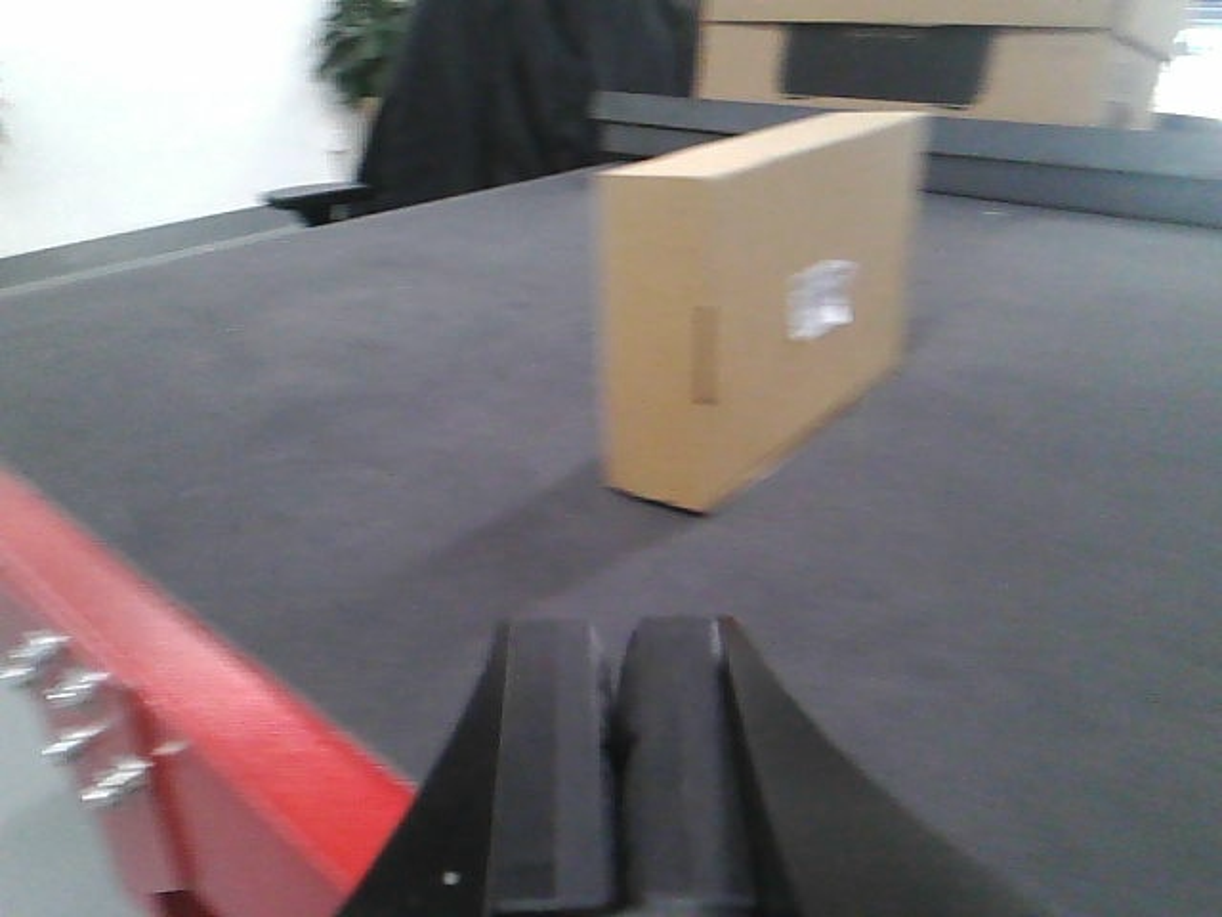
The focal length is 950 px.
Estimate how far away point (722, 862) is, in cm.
8.2
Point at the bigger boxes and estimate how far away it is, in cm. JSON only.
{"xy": [898, 65], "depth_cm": 105.6}
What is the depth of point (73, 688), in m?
0.396
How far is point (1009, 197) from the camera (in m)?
0.912
